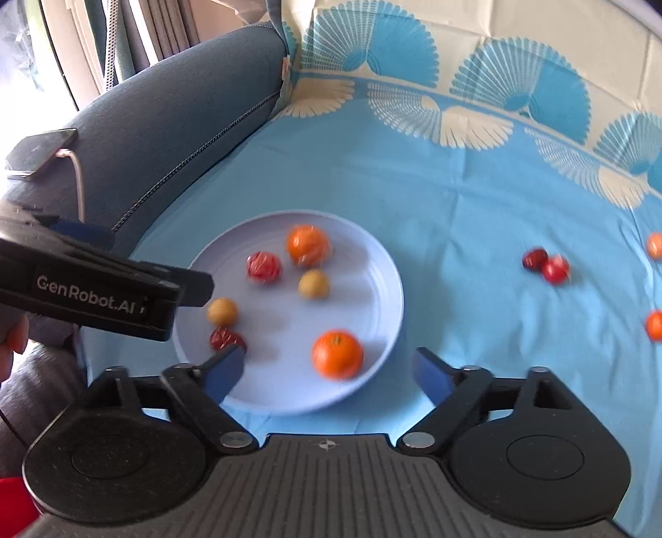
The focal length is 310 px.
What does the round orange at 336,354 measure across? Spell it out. four centimetres
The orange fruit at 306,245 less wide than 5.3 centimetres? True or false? true
